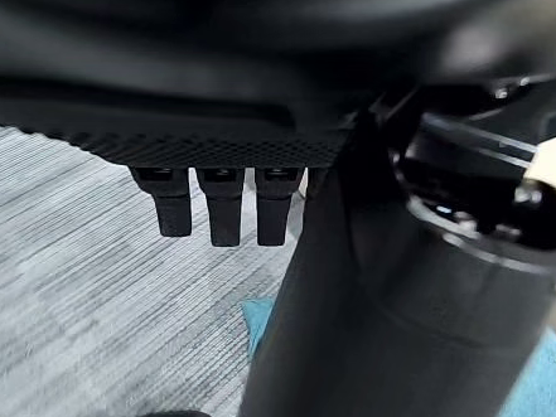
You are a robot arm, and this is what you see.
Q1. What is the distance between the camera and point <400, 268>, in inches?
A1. 2.6 in

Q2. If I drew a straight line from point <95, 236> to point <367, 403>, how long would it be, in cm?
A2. 61.2 cm

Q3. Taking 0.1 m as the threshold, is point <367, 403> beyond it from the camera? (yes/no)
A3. no

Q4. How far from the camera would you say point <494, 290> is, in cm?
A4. 6.2 cm

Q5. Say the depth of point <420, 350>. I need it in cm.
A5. 6.8 cm

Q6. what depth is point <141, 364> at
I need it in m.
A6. 0.566 m

